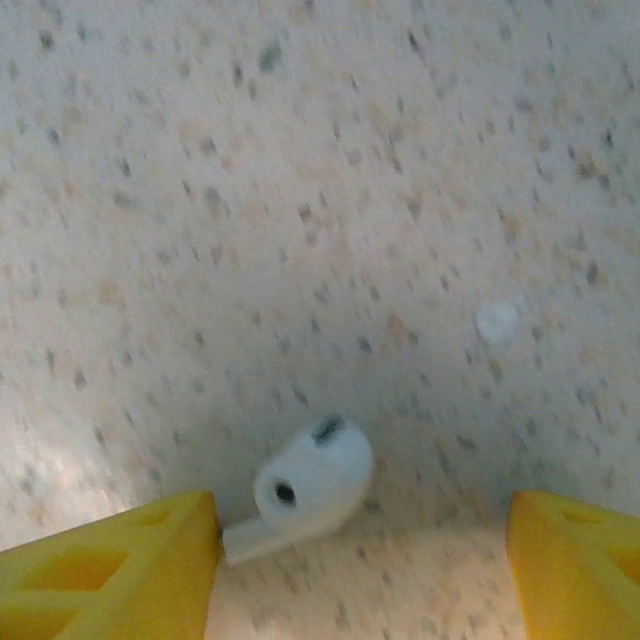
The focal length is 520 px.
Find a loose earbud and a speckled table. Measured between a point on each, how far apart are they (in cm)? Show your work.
Loose earbud: at (307, 483), depth ≈ 8.5 cm
Speckled table: at (354, 160), depth ≈ 9.6 cm
Difference in the image plane ≈ 5.7 cm
Depth difference = 9.6 - 8.5 = 1.1 cm
Distance = sqrt(difference in the image plane^2 + depth difference^2) = sqrt(5.7^2 + 1.1^2) = 5.8 cm
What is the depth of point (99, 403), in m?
0.096
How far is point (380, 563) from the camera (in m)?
0.096
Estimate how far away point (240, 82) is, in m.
0.096
